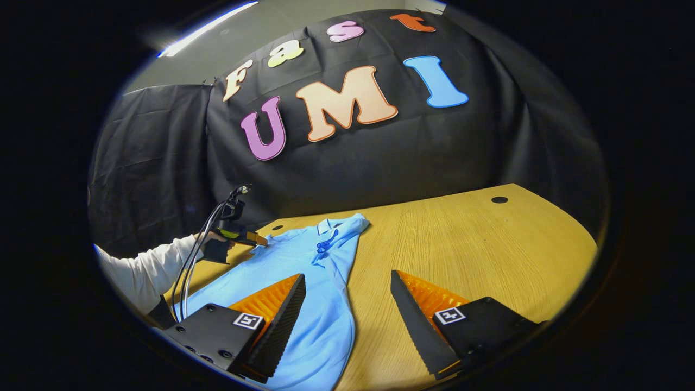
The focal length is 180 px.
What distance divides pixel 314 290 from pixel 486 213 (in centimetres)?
44.0

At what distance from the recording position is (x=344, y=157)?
0.632 metres

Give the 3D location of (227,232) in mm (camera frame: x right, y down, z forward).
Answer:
(-303, 92, 356)

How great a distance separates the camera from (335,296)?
231 millimetres

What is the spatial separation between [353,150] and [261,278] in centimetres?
54.5

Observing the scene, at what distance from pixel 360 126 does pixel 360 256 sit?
0.490 m

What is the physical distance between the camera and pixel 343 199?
2.291 ft

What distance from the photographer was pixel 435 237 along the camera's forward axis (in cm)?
32.9

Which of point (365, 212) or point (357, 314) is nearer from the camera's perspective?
point (357, 314)

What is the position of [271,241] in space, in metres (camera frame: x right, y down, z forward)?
(-0.265, 0.163, 0.548)

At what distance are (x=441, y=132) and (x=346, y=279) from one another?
56.3 centimetres

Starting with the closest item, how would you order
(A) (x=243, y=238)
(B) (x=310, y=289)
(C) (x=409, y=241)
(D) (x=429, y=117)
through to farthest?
(B) (x=310, y=289)
(C) (x=409, y=241)
(A) (x=243, y=238)
(D) (x=429, y=117)

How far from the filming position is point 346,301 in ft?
0.690

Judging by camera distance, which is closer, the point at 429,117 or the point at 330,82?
the point at 429,117

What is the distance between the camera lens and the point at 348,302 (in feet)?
0.687

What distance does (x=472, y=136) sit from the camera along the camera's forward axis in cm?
44.0

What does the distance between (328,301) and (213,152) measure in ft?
3.792

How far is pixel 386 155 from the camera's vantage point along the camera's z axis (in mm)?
577

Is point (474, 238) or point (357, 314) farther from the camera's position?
point (474, 238)

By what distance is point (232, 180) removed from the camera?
0.853m

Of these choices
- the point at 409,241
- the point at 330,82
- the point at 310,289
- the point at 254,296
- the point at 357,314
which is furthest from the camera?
the point at 330,82

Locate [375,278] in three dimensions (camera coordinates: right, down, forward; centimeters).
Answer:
(4.7, 14.6, 25.9)

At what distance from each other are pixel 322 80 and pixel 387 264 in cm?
76.7
